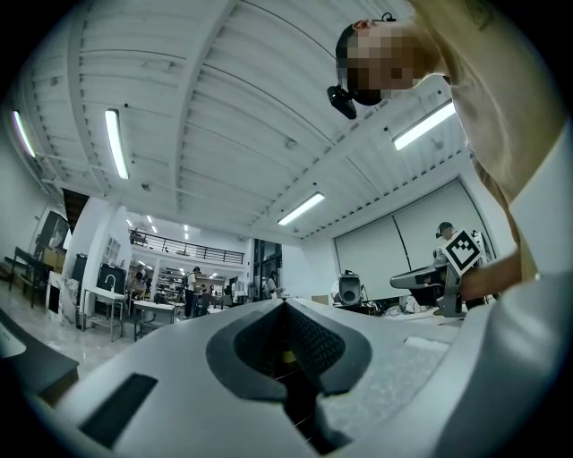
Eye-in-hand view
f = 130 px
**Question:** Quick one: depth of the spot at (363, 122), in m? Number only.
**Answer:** 1.33

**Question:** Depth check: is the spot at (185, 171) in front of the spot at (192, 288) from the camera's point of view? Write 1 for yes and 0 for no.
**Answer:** 1

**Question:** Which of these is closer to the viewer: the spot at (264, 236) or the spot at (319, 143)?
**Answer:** spot at (319, 143)

